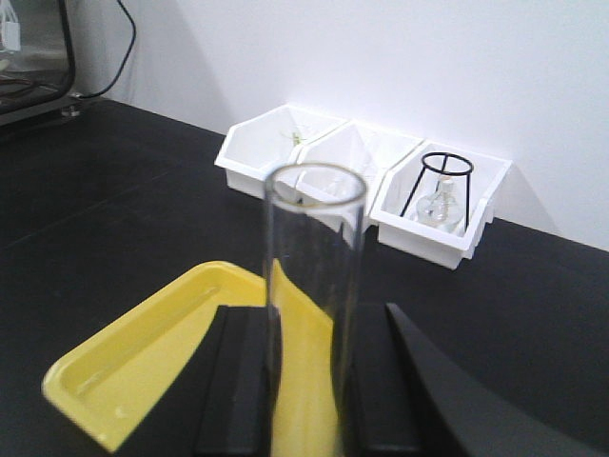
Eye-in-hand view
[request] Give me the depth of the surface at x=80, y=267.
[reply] 67.8 centimetres
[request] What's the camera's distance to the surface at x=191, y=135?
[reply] 113.6 centimetres
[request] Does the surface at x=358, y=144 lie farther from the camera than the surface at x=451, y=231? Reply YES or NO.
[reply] YES
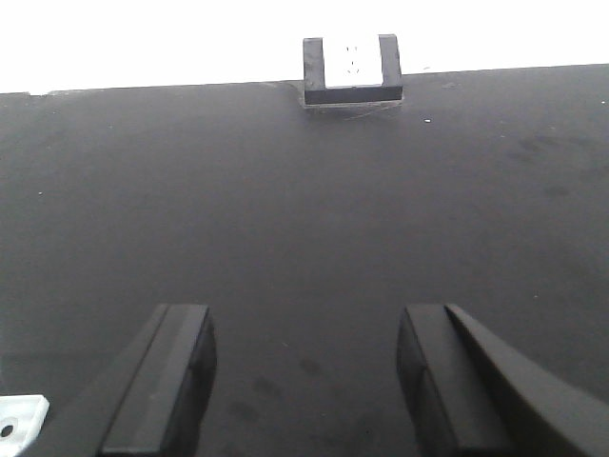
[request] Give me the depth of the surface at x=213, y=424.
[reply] 34.6 centimetres
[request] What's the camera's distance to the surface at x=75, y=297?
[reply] 44.5 centimetres
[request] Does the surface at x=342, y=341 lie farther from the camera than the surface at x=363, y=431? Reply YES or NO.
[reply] YES
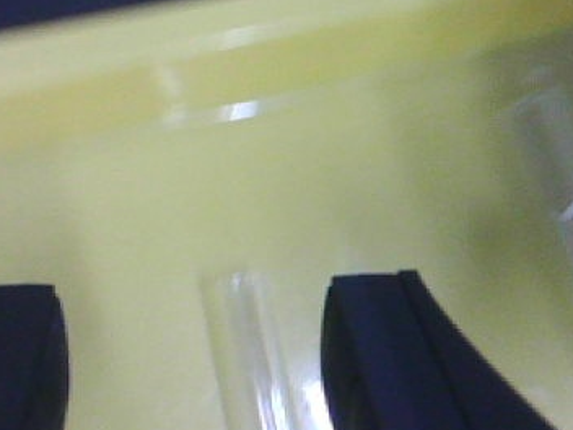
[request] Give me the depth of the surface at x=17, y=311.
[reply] 9.7 centimetres
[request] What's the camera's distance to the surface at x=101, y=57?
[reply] 21.1 centimetres
